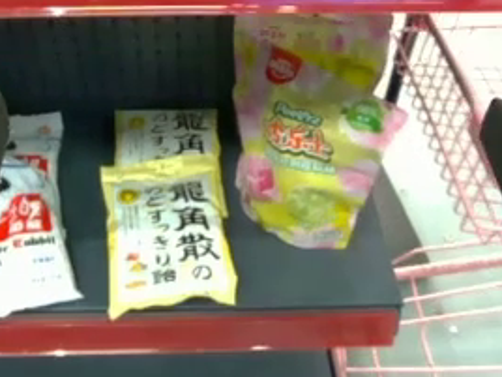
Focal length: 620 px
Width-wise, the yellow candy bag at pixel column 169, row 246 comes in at 11.6 cm.
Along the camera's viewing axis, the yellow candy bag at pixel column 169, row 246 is 61.8 cm out.
